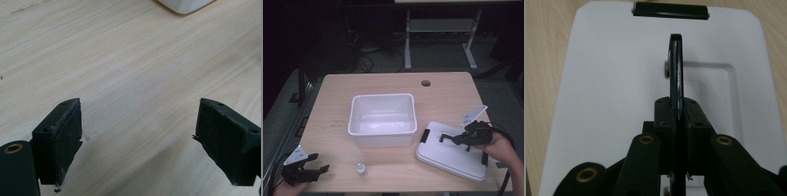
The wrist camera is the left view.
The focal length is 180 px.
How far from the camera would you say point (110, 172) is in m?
0.112

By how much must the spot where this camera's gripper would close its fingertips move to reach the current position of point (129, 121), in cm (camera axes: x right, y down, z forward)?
(-0.6, 0.9, 1.6)

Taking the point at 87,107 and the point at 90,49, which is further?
the point at 90,49

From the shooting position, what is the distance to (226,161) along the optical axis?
0.077m

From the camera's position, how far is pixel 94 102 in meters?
0.135

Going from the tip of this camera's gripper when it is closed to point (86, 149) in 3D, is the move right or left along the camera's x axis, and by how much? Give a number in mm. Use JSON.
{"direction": "left", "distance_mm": 35}

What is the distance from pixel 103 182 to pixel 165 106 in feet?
0.229

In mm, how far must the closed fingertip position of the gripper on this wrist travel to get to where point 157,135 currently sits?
27

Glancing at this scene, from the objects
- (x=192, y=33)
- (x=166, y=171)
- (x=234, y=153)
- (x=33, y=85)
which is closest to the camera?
(x=234, y=153)

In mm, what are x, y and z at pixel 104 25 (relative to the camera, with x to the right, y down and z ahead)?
(-27, -72, 176)

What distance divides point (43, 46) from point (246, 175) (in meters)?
0.169

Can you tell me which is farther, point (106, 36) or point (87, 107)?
point (106, 36)

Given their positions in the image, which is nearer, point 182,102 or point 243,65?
point 182,102

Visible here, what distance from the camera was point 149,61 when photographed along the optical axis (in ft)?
0.520

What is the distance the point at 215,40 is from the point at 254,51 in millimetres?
39

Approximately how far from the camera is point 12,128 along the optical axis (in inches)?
4.68

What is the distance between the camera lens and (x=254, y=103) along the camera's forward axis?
14.8cm

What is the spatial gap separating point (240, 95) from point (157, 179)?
0.323ft

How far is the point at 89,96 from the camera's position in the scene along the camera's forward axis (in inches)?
5.37

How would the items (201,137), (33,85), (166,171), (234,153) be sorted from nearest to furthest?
(234,153) < (201,137) < (166,171) < (33,85)

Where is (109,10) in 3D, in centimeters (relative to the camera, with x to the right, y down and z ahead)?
(-2.2, -9.3, 18.8)

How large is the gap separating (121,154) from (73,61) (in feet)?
0.290

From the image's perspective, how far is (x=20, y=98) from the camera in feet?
0.428

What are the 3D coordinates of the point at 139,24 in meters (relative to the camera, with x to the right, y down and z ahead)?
(0.009, -0.075, 0.181)

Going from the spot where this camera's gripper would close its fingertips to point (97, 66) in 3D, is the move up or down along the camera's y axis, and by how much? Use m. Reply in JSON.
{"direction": "up", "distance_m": 0.034}

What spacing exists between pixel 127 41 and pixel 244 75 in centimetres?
11.0

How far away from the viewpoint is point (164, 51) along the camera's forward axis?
0.546ft
